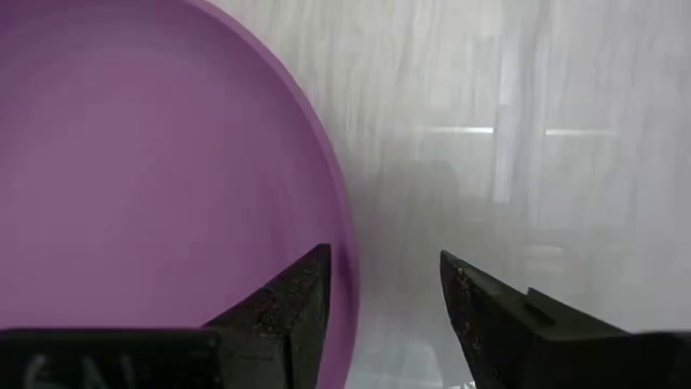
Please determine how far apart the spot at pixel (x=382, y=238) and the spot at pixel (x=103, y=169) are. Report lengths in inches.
Roughly 4.5 in.
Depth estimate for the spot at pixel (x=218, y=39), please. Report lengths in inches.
Depth: 5.0 in.
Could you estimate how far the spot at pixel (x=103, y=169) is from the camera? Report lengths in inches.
It's about 5.5 in away.
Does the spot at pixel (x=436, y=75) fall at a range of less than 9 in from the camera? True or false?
True
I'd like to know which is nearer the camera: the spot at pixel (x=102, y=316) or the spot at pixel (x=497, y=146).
Closer: the spot at pixel (x=497, y=146)
